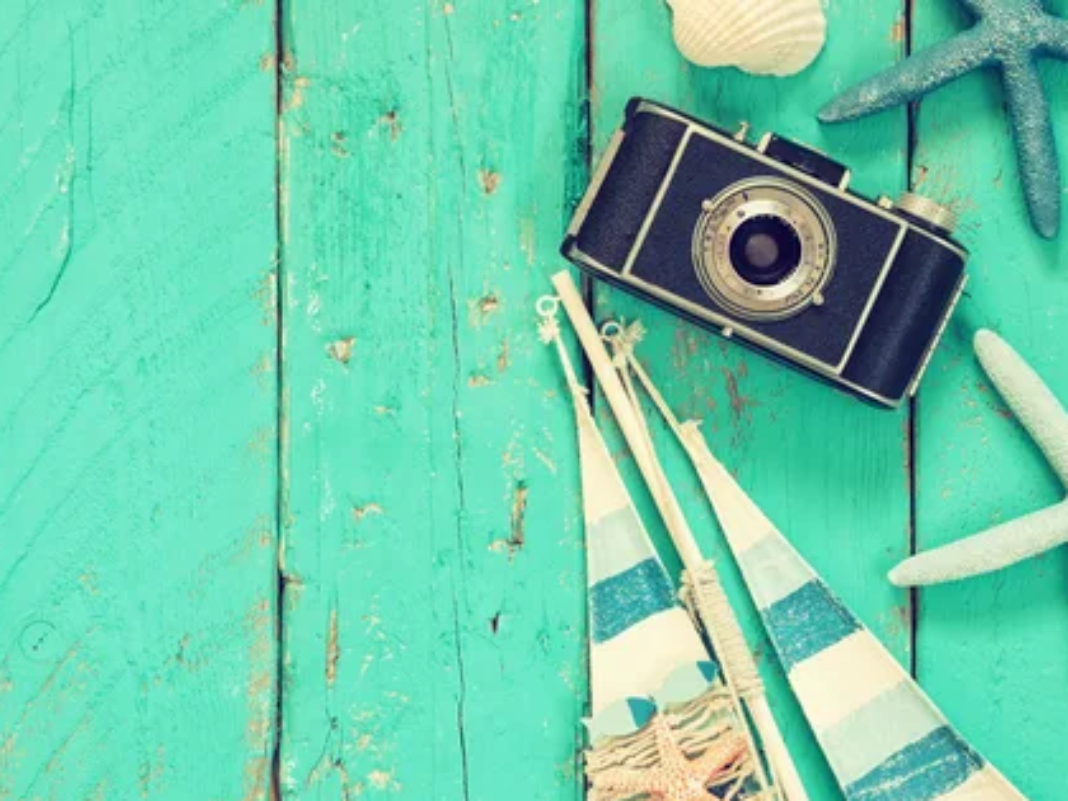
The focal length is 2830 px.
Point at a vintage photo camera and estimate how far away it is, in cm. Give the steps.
Pixel: (771, 247)
Edge pixels: (598, 176), (944, 324)
Size in the image = sqrt((944 - 598)**2 + (324 - 176)**2) = 376 px
Physical size ~ 12.4 cm
Distance = focal length * physical size / size in the image = 2830 * 12.4 / 376 = 93.3 cm
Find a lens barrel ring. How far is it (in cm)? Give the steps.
Pixel: (764, 247)
Edge pixels: (703, 207), (822, 288)
Size in the image = sqrt((822 - 703)**2 + (288 - 207)**2) = 144 px
Physical size ~ 4.8 cm
Distance = focal length * physical size / size in the image = 2830 * 4.8 / 144 = 94.3 cm
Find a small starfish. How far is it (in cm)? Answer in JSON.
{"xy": [680, 789], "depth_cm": 94.6}
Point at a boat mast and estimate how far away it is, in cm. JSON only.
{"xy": [720, 619], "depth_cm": 95.6}
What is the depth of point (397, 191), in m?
0.973
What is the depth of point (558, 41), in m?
0.973
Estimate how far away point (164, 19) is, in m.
0.968
